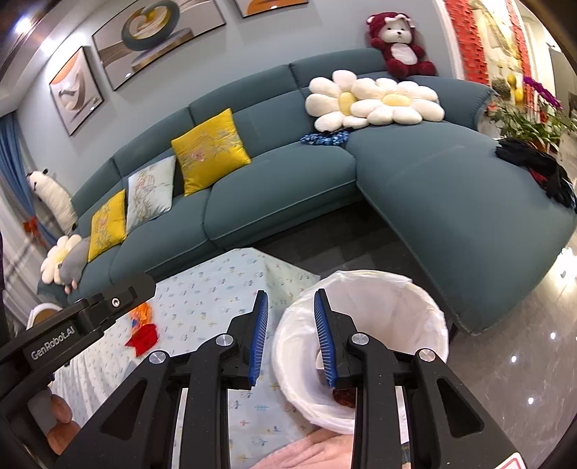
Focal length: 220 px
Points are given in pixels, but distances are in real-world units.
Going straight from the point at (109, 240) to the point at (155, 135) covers 29.8 inches.
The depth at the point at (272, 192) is 34.5 inches.
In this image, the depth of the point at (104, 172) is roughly 47.7 inches.
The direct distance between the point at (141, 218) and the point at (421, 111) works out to 64.0 inches.
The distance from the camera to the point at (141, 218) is 43.0 inches.
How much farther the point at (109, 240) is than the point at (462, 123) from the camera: 12.3 inches.
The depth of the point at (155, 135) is 46.6 inches.
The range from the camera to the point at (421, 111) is 32.8 inches.
